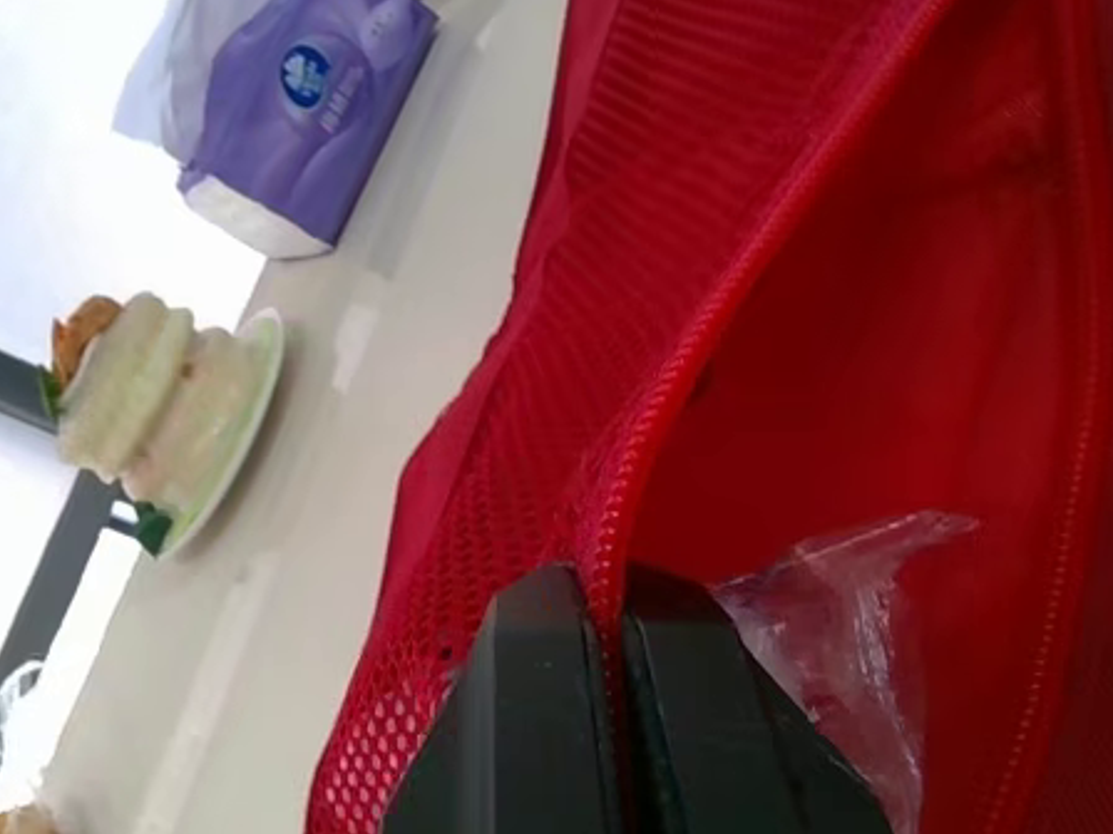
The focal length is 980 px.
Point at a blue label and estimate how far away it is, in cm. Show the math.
Position in the image: (306, 68)
Endpoints: (305, 45), (305, 107)
Apparent size = 107 - 45 = 62 px
Physical size ≈ 2.6 cm
Depth = focal length · physical size / apparent size = 980 · 2.6 / 62 = 41.1 cm
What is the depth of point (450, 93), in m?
0.387
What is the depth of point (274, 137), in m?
0.419
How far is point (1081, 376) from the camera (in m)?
0.121
